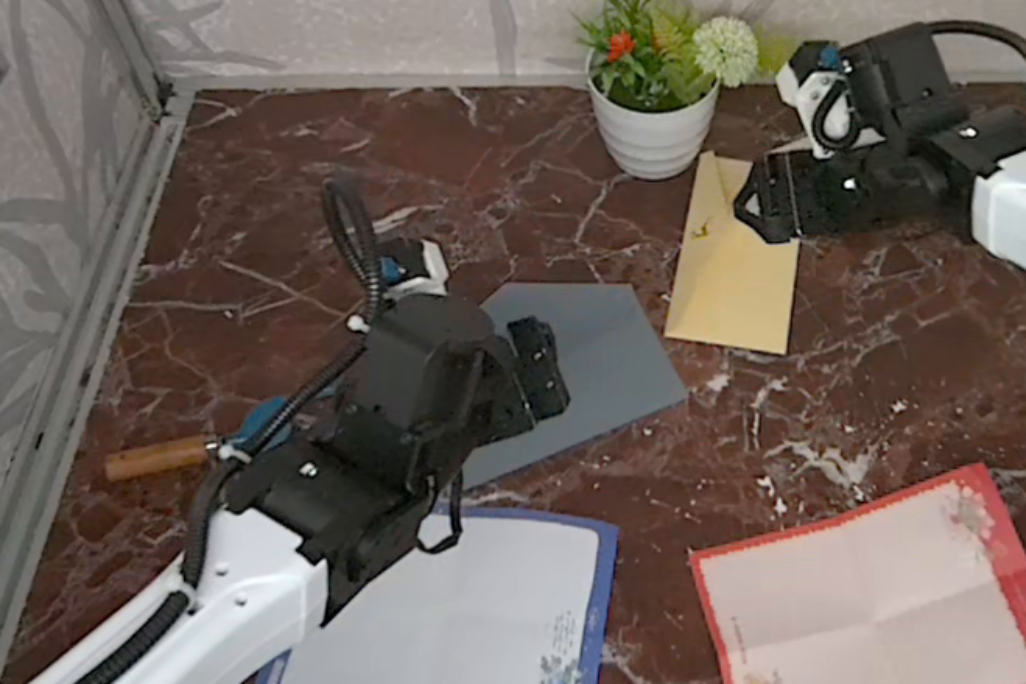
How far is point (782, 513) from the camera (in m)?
0.926
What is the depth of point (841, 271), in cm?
108.3
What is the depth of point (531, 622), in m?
0.863
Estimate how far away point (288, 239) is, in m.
1.109
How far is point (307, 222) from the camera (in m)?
1.125
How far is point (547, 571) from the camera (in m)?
0.887
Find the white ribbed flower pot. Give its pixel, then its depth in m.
(670, 144), 1.096 m
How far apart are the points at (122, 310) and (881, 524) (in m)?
0.705
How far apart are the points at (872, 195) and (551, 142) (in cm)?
46.8
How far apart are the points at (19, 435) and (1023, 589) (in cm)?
86.4
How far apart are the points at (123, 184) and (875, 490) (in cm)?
83.0
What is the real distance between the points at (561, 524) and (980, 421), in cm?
36.5
